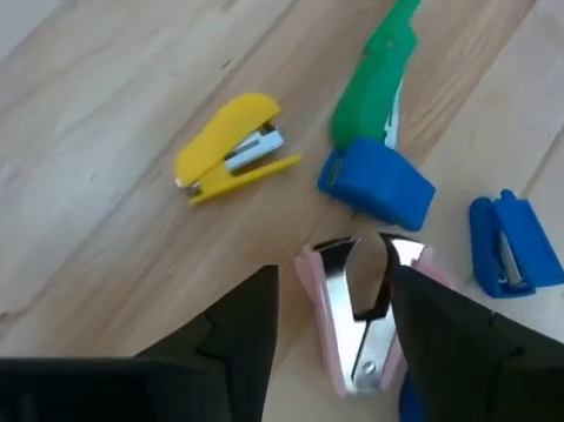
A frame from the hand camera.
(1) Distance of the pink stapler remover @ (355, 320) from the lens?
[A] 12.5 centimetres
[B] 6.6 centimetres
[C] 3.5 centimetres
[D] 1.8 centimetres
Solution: A
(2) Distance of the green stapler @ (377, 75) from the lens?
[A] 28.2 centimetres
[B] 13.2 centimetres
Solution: B
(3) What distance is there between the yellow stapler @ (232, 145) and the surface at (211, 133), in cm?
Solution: 0.7 centimetres.
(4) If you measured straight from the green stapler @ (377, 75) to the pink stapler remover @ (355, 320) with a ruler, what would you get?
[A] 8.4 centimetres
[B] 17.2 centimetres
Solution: A
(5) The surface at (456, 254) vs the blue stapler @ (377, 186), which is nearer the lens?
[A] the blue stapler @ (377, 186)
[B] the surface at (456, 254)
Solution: A
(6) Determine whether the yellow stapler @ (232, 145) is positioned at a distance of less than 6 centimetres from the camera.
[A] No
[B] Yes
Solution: A
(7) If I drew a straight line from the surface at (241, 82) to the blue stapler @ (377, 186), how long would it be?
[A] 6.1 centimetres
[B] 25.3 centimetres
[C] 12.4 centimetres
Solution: A
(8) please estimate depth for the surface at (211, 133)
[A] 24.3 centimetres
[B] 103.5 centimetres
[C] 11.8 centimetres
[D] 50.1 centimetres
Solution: C
